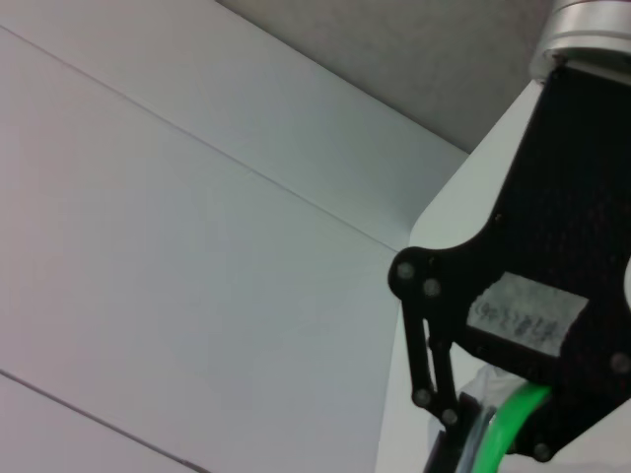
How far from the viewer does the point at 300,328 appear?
1.941 ft

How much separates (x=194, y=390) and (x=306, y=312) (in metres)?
0.155

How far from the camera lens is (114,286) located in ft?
1.682

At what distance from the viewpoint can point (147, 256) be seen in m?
0.549

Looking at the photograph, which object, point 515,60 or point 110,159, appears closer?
point 110,159

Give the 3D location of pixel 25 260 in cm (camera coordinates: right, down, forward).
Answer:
(-22.7, 1.7, 48.4)

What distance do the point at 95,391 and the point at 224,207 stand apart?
249 millimetres

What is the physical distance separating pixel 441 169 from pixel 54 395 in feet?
2.184

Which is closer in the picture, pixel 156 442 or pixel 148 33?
pixel 156 442

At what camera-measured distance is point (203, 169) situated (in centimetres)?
65.7

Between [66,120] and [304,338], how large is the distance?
1.044 feet

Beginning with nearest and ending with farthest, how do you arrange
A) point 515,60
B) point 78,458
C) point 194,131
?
point 78,458 < point 194,131 < point 515,60

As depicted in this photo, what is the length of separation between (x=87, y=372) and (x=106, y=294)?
7.4 centimetres

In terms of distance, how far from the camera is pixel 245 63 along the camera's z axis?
0.824m

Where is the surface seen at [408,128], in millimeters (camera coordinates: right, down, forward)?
(157, -174, 947)

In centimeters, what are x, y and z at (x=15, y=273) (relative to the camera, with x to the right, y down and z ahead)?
(-22.9, 2.7, 47.3)

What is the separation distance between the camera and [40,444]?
408mm

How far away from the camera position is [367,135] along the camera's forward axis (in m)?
0.877

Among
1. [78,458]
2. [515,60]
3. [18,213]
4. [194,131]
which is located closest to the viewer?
[78,458]

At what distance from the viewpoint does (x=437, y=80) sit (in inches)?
36.21

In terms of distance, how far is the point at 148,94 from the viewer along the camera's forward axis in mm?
691

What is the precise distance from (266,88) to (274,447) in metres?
0.494

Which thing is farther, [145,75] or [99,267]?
[145,75]
